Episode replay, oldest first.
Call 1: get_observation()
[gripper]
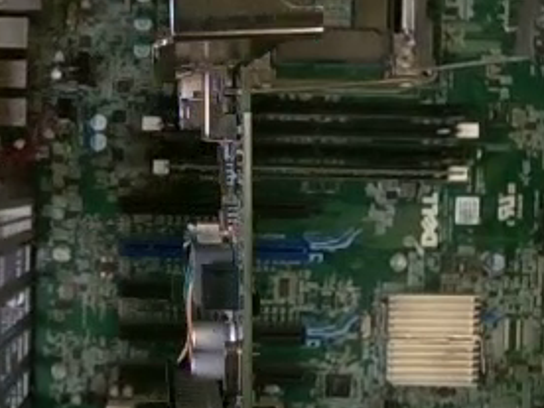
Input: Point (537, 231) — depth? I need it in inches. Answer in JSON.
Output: {"value_in": 15.7}
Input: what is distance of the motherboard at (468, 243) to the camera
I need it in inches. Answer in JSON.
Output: {"value_in": 15.5}
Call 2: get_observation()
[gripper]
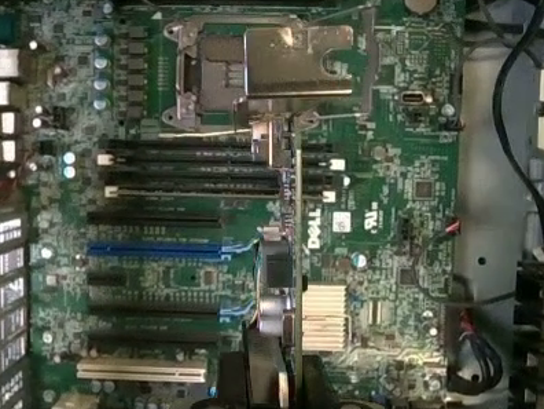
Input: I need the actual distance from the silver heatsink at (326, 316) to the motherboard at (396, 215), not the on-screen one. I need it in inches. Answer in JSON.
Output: {"value_in": 3.1}
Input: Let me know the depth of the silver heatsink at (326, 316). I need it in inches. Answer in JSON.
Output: {"value_in": 14.1}
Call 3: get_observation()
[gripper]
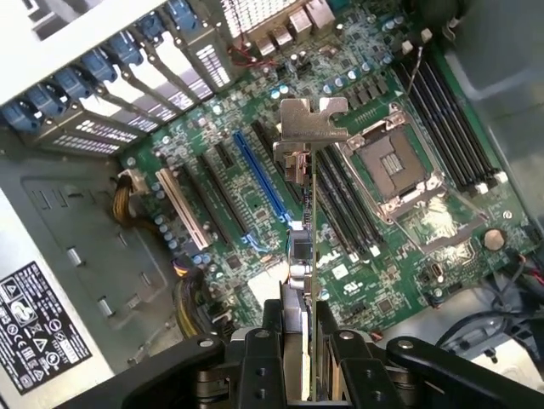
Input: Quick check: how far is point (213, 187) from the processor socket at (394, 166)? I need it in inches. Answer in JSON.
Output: {"value_in": 7.0}
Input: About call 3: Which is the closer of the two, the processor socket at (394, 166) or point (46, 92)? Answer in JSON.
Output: {"value": "point (46, 92)"}
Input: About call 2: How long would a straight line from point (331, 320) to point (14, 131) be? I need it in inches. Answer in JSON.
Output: {"value_in": 9.4}
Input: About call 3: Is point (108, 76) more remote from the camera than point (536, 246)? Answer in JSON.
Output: {"value": false}
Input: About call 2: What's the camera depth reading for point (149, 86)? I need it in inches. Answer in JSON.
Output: {"value_in": 13.7}
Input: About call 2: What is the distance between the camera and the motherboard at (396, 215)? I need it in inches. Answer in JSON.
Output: {"value_in": 14.2}
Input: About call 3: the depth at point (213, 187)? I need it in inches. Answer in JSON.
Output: {"value_in": 12.9}
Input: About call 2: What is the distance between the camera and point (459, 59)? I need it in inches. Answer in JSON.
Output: {"value_in": 13.8}
